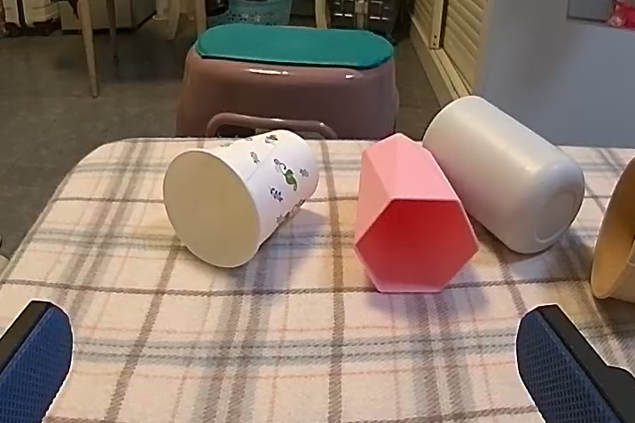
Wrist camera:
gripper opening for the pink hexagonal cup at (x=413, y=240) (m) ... 0.060
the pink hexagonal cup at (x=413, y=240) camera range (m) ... 0.284
